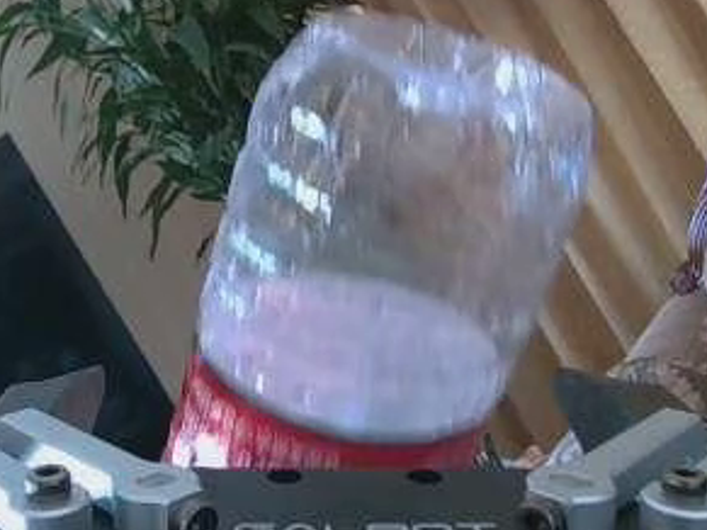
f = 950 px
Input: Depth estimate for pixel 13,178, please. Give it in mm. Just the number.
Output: 2344
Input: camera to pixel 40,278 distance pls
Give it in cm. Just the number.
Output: 235.4
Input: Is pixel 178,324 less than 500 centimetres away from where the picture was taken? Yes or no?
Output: yes
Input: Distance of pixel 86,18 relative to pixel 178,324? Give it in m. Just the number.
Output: 1.033
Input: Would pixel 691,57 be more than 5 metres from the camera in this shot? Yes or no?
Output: no
